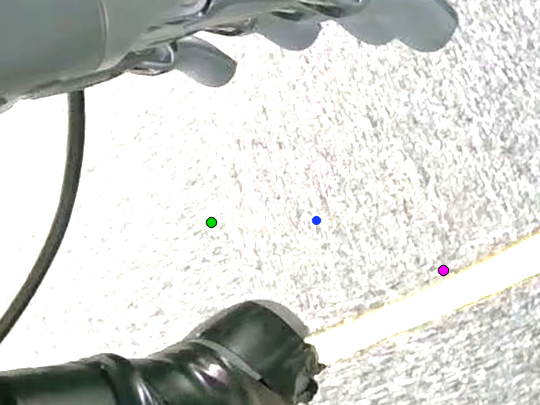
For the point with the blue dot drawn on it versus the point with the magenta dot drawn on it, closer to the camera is the point with the magenta dot drawn on it.
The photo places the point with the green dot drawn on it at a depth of 0.24 m.
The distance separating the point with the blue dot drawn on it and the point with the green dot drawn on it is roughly 0.05 m.
